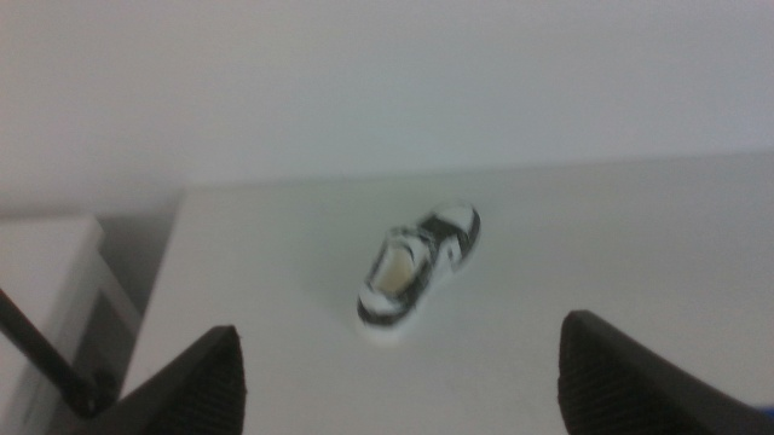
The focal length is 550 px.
Compared with the jaws, the shoe at x=417, y=265 is off to the right.
Seen from the camera, the shoe at x=417, y=265 lies at a depth of 43.1cm.
